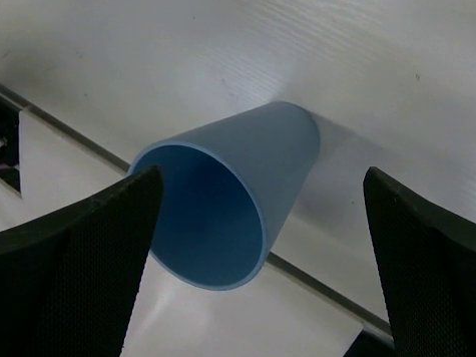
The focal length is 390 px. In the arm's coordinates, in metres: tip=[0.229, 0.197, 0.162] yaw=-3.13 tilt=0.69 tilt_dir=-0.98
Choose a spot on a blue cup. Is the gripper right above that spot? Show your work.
Blue cup: at (233, 171)
Spot straight below the gripper: (356, 92)
Gap right in the image ≈ -0.025 m
Gap up in the image ≈ -0.013 m
Image right, in the arm's axes = (cos(yaw), sin(yaw)) = (cos(-3.13), sin(-3.13)) = (-1.000, -0.012)
Image up, in the arm's axes = (-sin(yaw), cos(yaw)) = (0.012, -1.000)
Move = gap right * image right + gap up * image up = -0.025 * (-1.000, -0.012) + (-0.013) * (0.012, -1.000) = (0.025, 0.013) m
Target = tip + move = (0.229, 0.197) + (0.025, 0.013) = (0.254, 0.210) m
Distance to move = sqrt(0.025^2 + 0.013^2) = 0.028 m
Lined up (within 0.02 m)? 0.028 >= 0.02, so no
